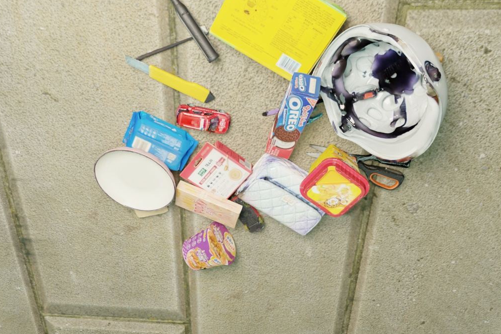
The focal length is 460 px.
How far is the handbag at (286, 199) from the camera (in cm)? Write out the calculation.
Opposite edges: (252, 168), (325, 213)
True size ≈ 19.7 cm
Apparent size = sqrt((325 - 252)^2 + (213 - 168)^2) = 86 px
Distance = focal length * true size / apparent size = 460 * 19.7 / 86 = 105.4 cm
